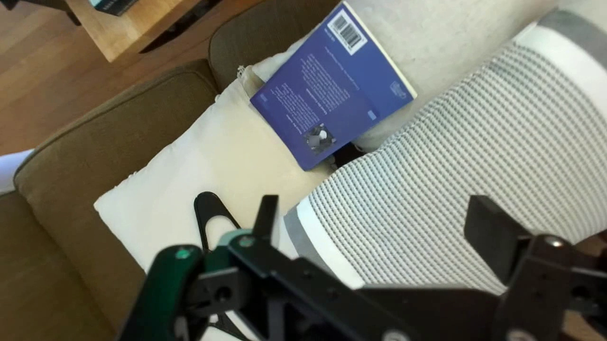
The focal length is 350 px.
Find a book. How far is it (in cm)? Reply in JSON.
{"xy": [338, 88], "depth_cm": 50.3}
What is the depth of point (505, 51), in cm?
37.8
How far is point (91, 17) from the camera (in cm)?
43.0
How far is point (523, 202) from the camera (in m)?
0.385
